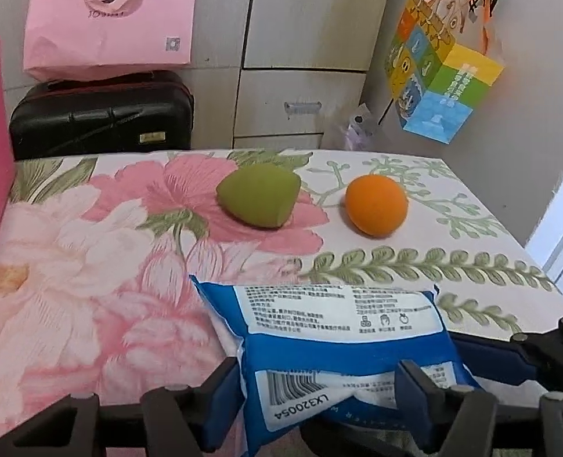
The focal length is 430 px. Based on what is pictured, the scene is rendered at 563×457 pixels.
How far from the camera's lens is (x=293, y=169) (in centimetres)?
34.5

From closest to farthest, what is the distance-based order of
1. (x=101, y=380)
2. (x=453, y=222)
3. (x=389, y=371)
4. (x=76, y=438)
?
(x=76, y=438) → (x=389, y=371) → (x=101, y=380) → (x=453, y=222)

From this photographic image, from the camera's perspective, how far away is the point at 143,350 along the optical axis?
194 mm

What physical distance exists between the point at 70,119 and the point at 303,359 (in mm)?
682

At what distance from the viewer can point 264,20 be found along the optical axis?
89.7 centimetres

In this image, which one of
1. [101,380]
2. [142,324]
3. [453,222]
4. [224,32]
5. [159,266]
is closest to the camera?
[101,380]

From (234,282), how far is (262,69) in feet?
2.774

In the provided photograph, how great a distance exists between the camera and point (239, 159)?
0.343 metres

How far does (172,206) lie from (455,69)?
55.8 cm

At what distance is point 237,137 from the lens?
3.540ft

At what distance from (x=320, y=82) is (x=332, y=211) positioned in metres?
0.837

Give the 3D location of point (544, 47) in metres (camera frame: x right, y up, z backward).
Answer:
(0.409, 0.302, -0.555)

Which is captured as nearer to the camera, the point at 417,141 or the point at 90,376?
the point at 90,376

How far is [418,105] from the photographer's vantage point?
703mm

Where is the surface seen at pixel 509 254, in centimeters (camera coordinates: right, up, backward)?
(17.8, -1.8, -30.6)

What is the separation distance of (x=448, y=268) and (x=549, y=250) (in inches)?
20.54

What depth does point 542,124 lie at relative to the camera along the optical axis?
1.909ft

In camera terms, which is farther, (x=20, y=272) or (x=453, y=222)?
(x=453, y=222)

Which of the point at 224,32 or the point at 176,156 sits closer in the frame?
the point at 176,156

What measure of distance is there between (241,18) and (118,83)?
12.23 inches

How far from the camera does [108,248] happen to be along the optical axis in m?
0.244

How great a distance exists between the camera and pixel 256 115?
41.60 inches

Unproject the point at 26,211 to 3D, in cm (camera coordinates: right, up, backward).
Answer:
(-17.2, 1.5, -25.7)
